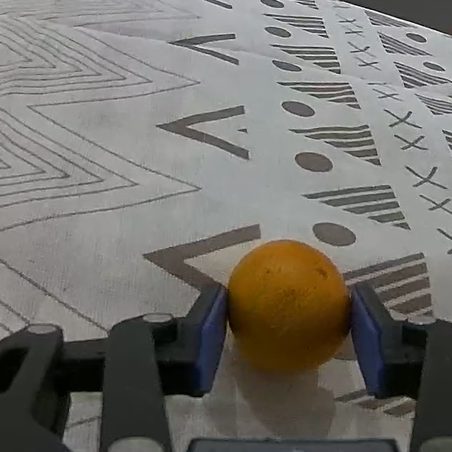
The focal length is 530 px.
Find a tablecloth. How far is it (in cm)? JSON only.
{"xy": [13, 138], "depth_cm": 20.7}
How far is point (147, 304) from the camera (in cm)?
16.8
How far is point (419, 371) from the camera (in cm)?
10.2
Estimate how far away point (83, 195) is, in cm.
19.5
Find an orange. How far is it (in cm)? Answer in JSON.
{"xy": [289, 303], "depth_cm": 13.7}
